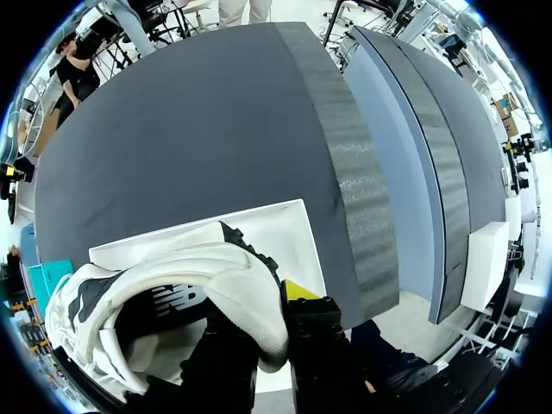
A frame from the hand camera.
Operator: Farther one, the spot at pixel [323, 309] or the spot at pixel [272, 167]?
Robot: the spot at pixel [272, 167]
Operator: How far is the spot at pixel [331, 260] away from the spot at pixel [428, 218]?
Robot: about 42.0 centimetres
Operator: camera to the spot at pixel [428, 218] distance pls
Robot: about 45.2 centimetres
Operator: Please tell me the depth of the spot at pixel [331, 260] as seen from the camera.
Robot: about 35.2 centimetres
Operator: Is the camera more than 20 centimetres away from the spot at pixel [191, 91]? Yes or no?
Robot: yes
